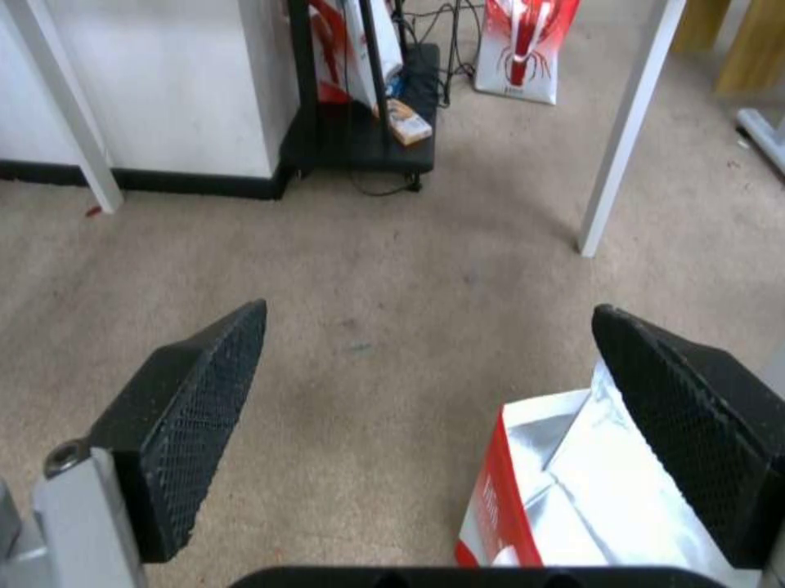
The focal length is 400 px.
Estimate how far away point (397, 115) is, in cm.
114.4
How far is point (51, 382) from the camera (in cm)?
74.3
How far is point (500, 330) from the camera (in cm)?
82.3
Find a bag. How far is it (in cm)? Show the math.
Pixel: (524, 31)
Endpoints: (481, 36), (558, 51)
Apparent span = √((558 − 481)² + (51 − 36)²) = 78 px
Physical span ≈ 26.1 cm
Depth = focal length × physical span ÷ apparent span = 400 × 26.1 ÷ 78 = 133.8 cm
